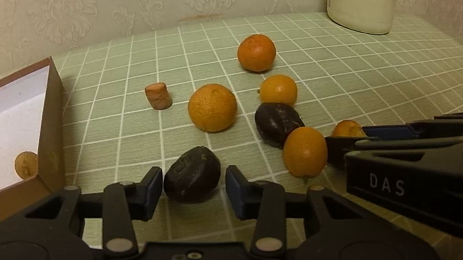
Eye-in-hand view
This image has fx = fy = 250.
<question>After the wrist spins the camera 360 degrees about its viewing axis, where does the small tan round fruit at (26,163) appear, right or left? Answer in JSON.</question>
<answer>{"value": "left"}</answer>
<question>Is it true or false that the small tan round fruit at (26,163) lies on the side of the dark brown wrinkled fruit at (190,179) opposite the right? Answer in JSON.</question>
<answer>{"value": "true"}</answer>
